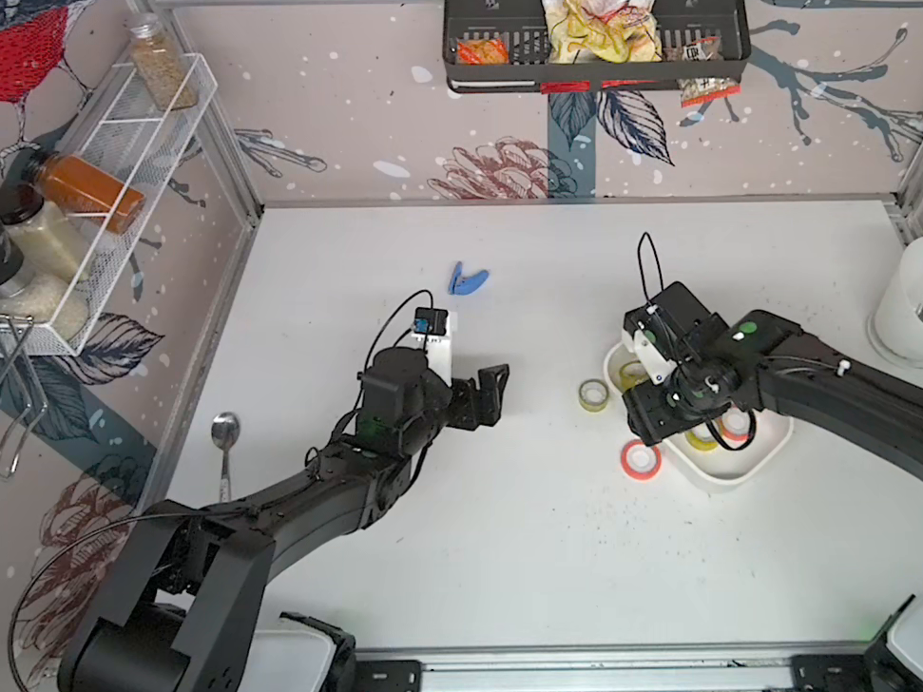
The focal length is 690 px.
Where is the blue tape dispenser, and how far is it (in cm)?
(462, 283), 109.2 cm
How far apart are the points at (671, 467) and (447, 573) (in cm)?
31.7
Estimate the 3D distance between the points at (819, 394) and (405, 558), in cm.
56.1
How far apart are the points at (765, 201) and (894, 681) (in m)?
0.792
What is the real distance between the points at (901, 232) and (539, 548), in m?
0.828
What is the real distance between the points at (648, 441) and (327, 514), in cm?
35.5
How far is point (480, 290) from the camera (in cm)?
111.2
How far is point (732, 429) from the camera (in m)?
0.948
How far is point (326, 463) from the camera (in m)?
0.639
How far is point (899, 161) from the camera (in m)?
1.230
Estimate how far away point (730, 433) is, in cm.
93.9
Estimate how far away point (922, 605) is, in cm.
59.2
